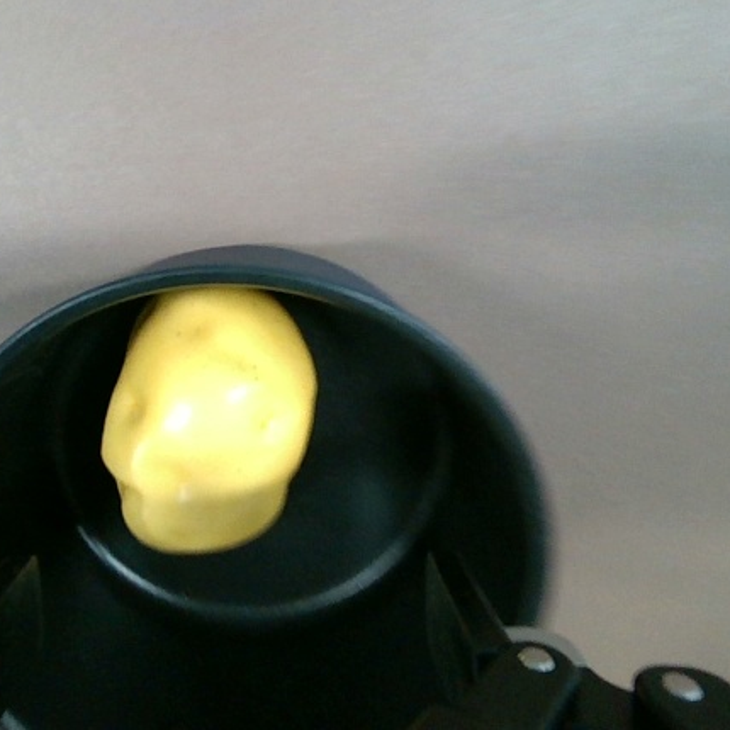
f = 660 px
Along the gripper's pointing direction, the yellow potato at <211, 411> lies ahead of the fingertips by 0.027 m.
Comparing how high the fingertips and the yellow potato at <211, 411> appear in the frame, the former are lower.
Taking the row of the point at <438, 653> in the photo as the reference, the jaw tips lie above it.
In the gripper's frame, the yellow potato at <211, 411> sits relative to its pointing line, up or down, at 0.032 m up.
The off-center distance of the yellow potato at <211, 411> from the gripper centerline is 0.008 m to the left.
